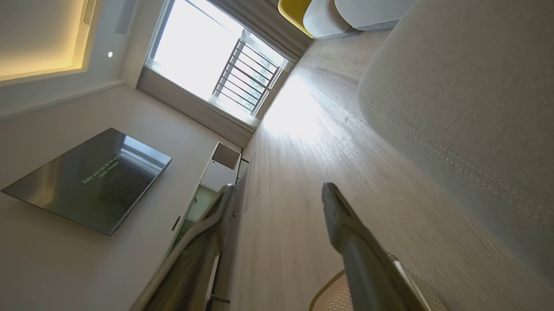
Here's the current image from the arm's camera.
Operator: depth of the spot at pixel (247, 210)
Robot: 195 centimetres
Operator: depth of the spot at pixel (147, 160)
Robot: 224 centimetres
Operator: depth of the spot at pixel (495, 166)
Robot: 17 centimetres
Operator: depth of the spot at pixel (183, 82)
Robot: 349 centimetres
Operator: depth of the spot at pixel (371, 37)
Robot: 135 centimetres
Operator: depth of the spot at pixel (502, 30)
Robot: 19 centimetres
